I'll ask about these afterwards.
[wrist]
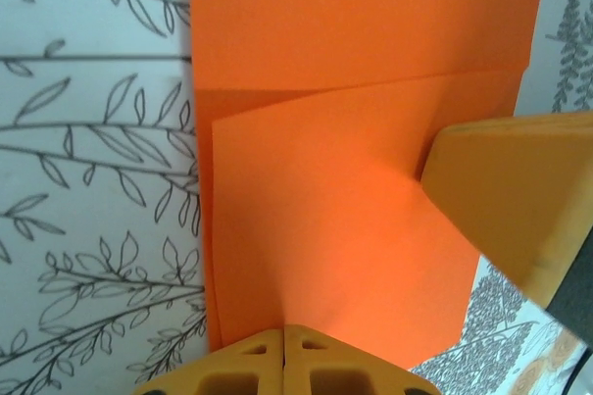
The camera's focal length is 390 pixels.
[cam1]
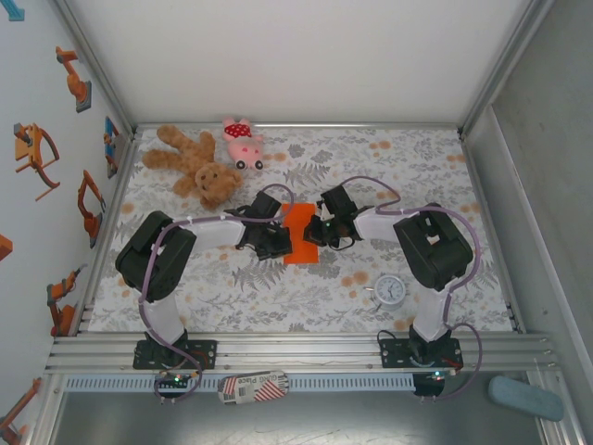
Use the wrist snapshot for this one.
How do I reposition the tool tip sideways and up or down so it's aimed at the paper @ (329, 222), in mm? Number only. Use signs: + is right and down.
(10, -29)

